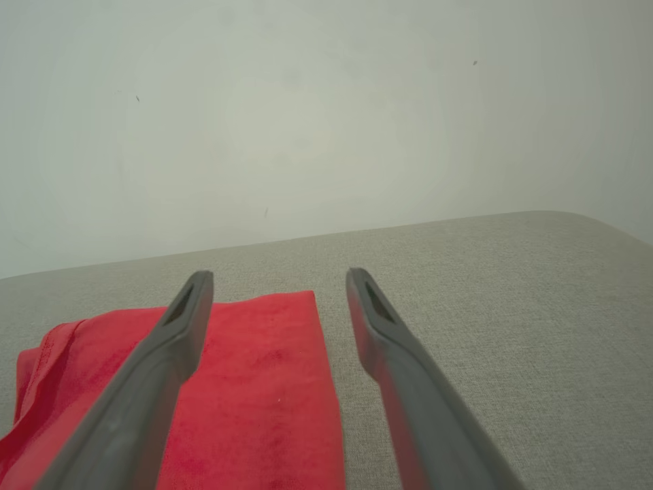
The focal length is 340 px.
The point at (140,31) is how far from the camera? 54.7cm.
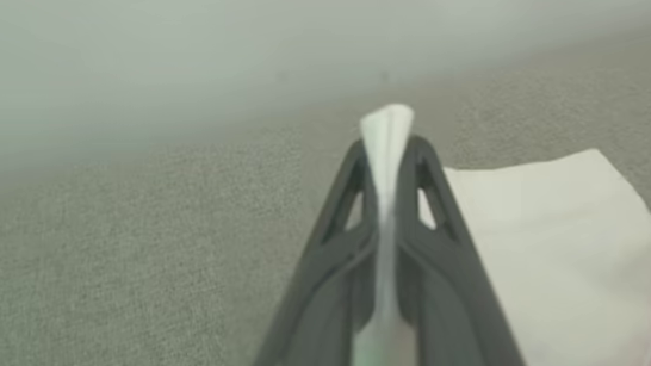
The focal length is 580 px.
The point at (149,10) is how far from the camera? 39.8cm.
